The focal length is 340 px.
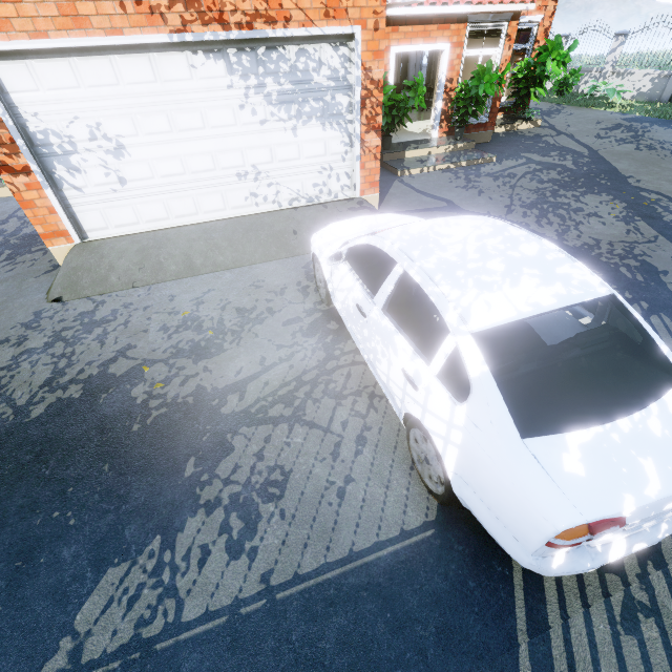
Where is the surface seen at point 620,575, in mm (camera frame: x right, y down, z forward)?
(1871, 1580, 2213)

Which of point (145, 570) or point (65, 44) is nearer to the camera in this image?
point (145, 570)

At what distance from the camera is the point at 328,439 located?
3.06 metres

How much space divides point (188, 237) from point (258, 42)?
312 cm

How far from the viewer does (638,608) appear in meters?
2.09

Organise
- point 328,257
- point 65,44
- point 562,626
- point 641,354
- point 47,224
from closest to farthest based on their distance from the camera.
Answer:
point 562,626, point 641,354, point 328,257, point 65,44, point 47,224

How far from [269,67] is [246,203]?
2.09 m

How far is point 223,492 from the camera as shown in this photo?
273cm

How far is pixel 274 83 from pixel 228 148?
1.24 metres

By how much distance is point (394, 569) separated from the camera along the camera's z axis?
2291 mm

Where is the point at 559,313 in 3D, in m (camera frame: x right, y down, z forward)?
(2.06, -0.21, 3.10)

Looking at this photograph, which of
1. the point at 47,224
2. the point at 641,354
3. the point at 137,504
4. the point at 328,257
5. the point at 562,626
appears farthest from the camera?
the point at 47,224

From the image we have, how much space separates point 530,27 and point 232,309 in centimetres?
1475

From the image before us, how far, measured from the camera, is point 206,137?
5.46 meters

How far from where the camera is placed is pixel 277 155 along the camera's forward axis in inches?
235

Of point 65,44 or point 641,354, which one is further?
point 65,44

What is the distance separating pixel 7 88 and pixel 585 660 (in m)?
8.11

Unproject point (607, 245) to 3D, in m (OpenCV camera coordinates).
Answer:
(4.51, -1.51, 5.59)

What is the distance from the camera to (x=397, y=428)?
312 cm

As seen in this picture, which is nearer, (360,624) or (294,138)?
(360,624)

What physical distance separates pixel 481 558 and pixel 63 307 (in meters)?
5.90

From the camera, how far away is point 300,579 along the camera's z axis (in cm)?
227

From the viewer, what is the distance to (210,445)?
10.1 feet
